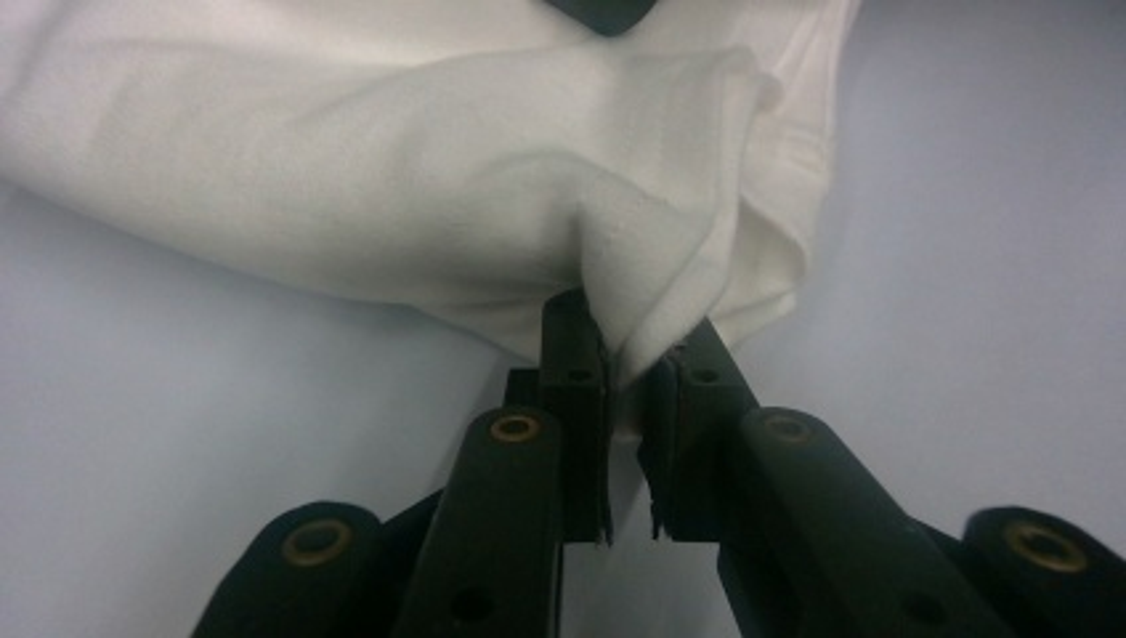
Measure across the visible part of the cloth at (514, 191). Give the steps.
Actual size ≈ 14.3 cm
Edges: (35, 191), (824, 191)
Size in pixels = 824 - 35 = 789 px
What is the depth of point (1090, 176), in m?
0.125
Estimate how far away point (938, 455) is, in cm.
10.6
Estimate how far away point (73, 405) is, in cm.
11.8
